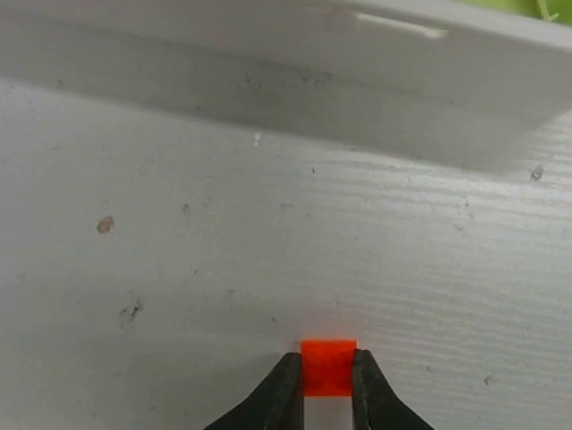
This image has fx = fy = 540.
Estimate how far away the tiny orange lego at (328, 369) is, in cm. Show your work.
Actual size ≈ 1.7 cm
Edges: (328, 339), (328, 396)
Size in the image = 396 − 339 = 57 px
Distance from the camera = focal length × actual size / size in the image = 540 × 1.7 / 57 = 16.1 cm
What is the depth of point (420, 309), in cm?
16.2
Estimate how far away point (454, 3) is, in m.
0.098
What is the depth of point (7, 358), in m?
0.160
